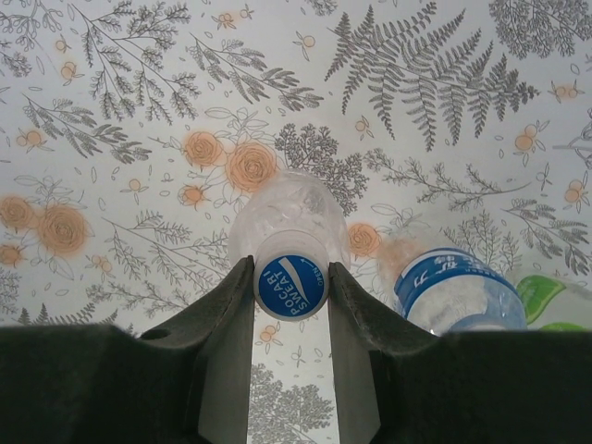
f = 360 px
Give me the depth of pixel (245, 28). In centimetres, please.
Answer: Around 27 cm.
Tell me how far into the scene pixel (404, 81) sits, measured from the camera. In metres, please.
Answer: Around 0.27 m.
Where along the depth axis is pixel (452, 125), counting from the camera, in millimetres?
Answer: Around 277 mm.
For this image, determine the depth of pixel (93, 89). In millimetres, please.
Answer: Around 285 mm.
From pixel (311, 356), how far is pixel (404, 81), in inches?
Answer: Around 10 in.
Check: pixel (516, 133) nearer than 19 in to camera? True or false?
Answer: True.
